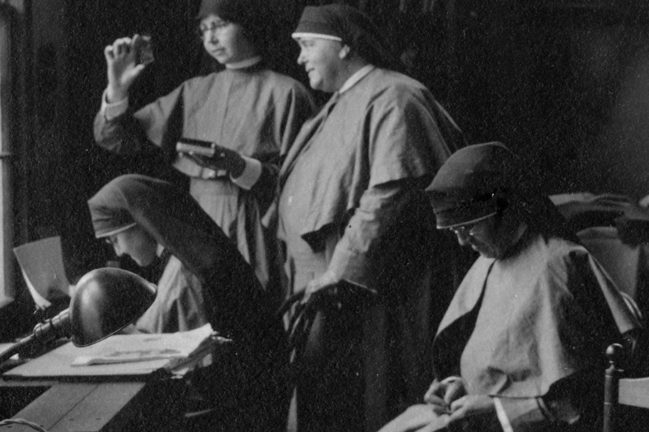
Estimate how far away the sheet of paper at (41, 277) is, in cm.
212.5
